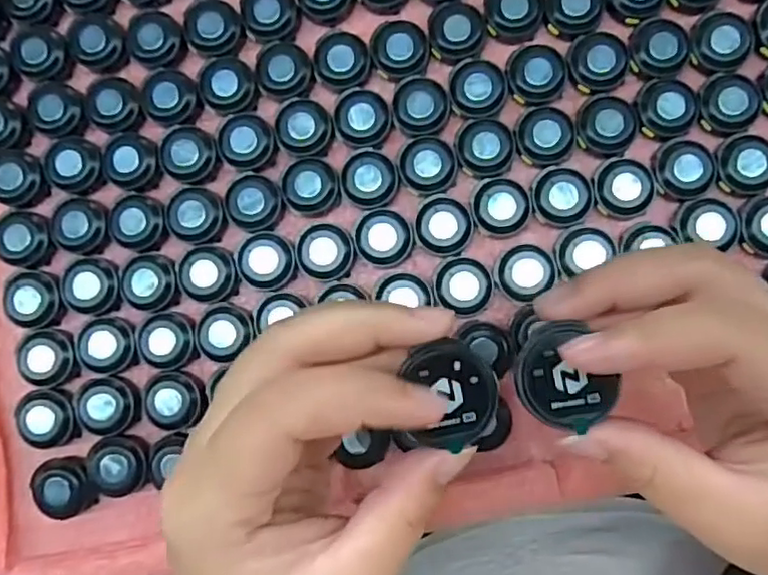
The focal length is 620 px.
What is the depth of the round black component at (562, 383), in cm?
18.0
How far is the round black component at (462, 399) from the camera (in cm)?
17.6
